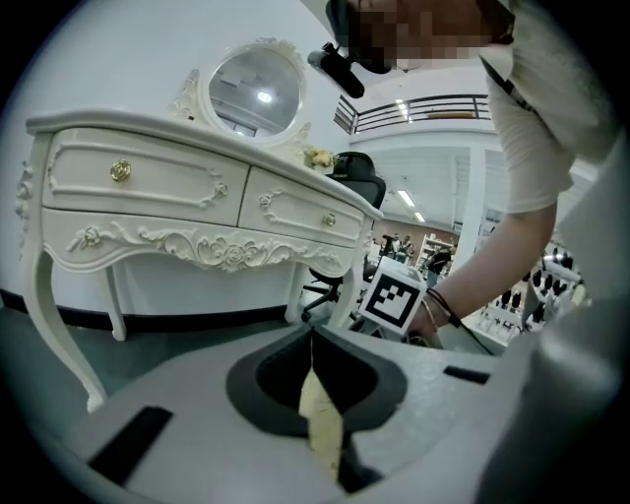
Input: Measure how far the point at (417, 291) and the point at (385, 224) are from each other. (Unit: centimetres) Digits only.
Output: 602.3
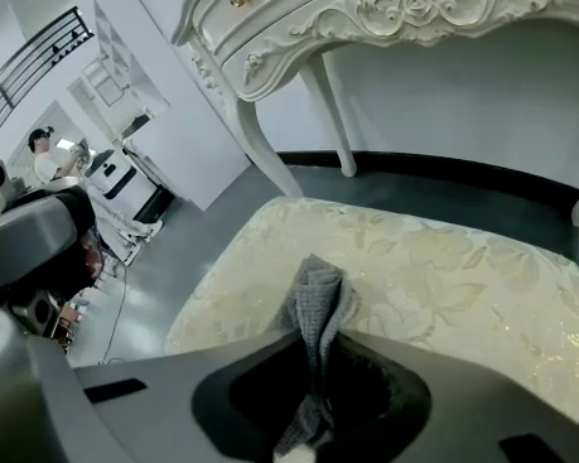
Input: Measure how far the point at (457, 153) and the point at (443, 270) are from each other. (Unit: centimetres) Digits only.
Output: 68.1
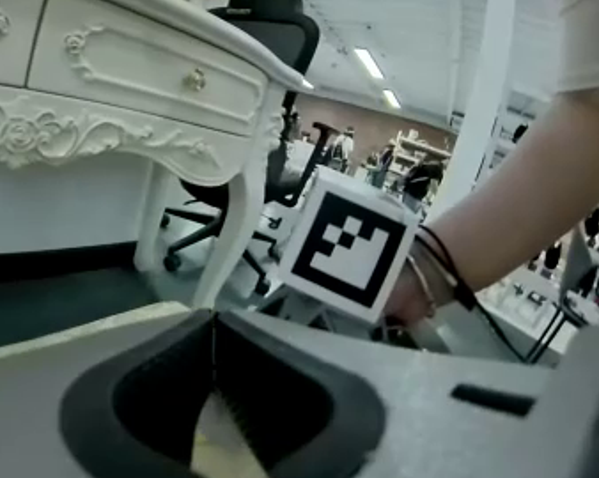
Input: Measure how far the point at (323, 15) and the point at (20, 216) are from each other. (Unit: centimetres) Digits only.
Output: 438.0
